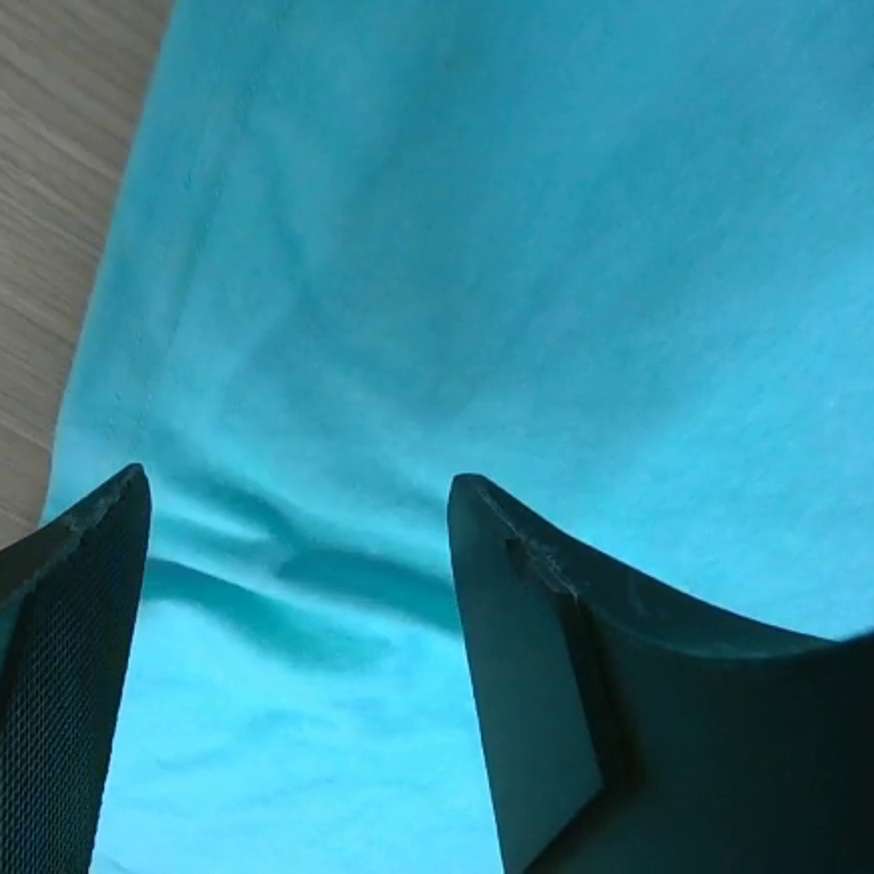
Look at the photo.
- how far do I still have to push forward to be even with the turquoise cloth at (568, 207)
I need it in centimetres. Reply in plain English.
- Depth-wise, along the approach, the turquoise cloth at (568, 207) lies in front of the fingers by 3.6 centimetres.
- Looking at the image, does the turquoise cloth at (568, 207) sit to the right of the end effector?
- yes
